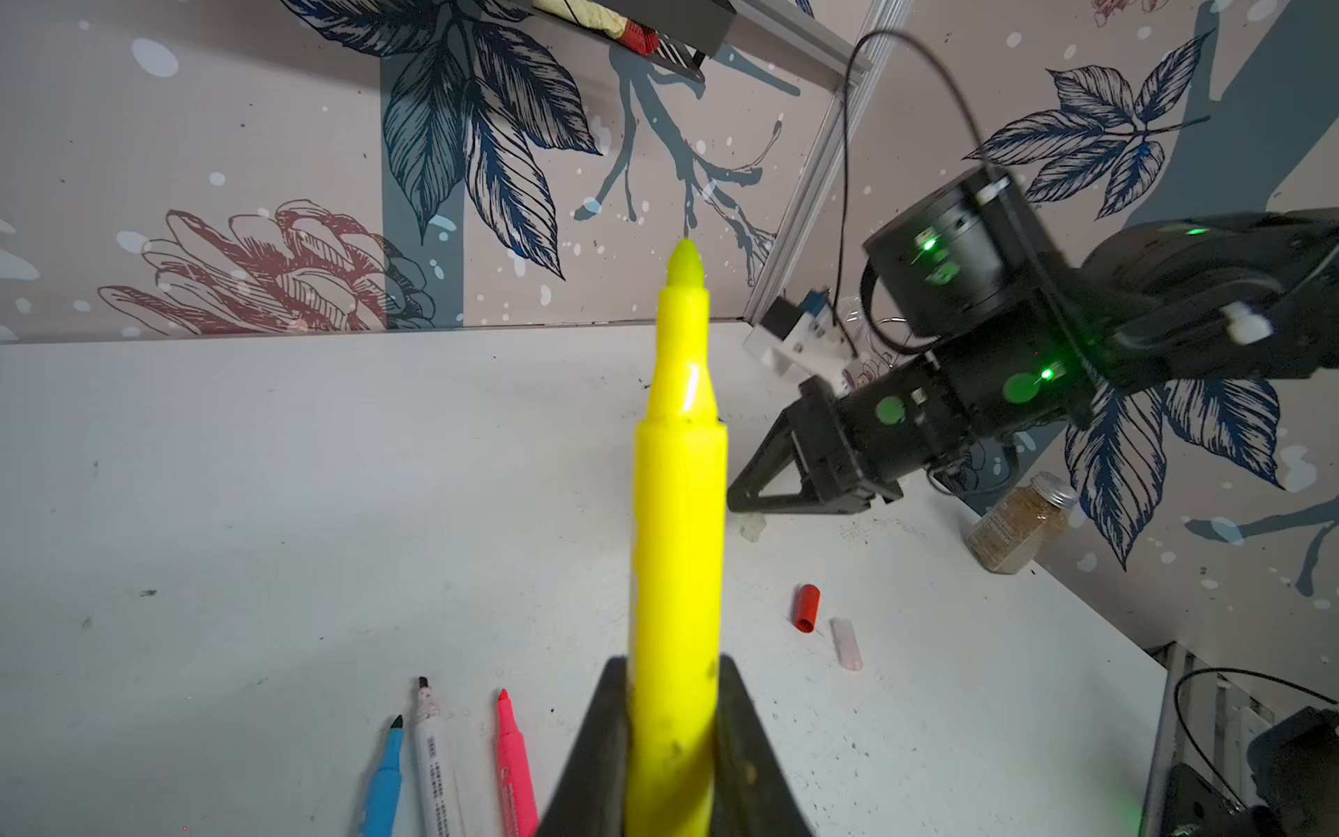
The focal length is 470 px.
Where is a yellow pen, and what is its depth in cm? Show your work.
Position in the image: (681, 434)
Edge pixels: (635, 537), (723, 540)
Size in the image = √((723 − 635)² + (540 − 537)²) = 88 px
True size ≈ 1.3 cm
Distance from the camera = focal length × true size / size in the image = 470 × 1.3 / 88 = 6.9 cm
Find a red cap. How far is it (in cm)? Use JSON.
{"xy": [806, 600], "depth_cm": 40.9}
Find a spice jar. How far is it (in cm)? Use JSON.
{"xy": [1025, 518], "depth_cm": 51.6}
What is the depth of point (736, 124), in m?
0.699
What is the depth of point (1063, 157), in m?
0.570
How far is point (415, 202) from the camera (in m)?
0.515
